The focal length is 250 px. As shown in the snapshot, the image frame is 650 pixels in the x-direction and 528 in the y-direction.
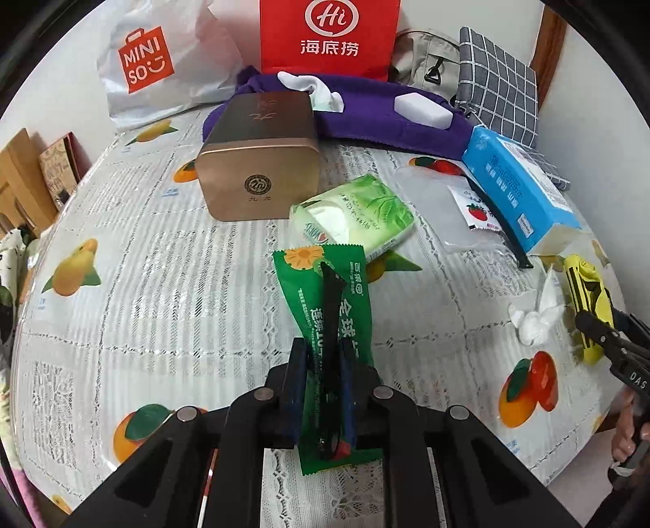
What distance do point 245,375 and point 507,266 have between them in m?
0.222

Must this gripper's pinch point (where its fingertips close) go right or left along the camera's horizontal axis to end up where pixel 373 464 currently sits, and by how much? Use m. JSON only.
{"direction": "right", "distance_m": 0.027}

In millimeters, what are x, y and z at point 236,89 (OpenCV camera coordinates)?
(-137, -311, 296)

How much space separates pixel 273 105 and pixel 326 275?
0.152 metres

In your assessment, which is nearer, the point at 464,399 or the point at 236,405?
the point at 236,405

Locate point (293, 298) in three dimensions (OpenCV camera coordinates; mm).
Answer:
(-13, 8, 123)

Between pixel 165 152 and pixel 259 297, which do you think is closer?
pixel 259 297

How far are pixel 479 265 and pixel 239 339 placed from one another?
0.607ft

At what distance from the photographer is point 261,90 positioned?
0.262 meters

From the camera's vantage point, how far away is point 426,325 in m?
0.146

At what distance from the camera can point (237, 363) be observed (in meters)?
0.126

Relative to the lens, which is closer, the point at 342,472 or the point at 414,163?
the point at 342,472

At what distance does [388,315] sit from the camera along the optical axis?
0.147 meters

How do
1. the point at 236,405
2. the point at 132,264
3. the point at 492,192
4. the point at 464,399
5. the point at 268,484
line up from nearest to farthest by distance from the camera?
the point at 236,405 < the point at 268,484 < the point at 464,399 < the point at 132,264 < the point at 492,192

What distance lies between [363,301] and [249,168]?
0.105 metres

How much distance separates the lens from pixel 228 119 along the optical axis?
14.9 centimetres

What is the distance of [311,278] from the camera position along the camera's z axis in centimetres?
12.4

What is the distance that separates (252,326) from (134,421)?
0.321 feet

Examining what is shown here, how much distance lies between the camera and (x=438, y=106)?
0.901 ft

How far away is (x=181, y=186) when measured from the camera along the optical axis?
7.77 inches

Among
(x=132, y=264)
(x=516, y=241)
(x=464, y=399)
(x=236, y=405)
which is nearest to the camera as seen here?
(x=236, y=405)

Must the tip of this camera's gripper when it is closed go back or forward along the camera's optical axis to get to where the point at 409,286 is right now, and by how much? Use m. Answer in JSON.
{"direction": "forward", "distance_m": 0.029}

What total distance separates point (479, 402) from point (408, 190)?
18.6 cm

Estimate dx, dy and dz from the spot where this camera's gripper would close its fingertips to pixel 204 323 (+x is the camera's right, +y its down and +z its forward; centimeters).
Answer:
(-6.8, -1.0, 0.4)

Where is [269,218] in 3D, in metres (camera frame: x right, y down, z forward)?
(-0.038, -0.047, 0.179)

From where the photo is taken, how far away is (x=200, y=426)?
6.1 centimetres

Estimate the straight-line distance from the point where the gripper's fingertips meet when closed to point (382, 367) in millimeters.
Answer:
37
